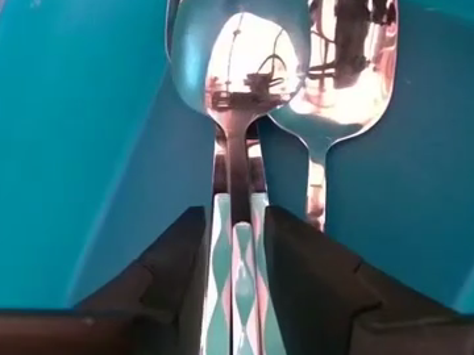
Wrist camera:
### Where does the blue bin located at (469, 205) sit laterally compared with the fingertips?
It's 7.0cm to the right.

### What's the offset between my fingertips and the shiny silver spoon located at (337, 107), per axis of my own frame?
I'd say 3.2cm to the right, 2.4cm up and 2.5cm forward.

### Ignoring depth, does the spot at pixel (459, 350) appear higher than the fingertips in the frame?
No.

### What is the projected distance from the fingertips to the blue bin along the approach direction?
1.4cm more.

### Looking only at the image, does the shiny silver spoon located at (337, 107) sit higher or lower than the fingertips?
In the image, the shiny silver spoon located at (337, 107) appears higher than the fingertips.

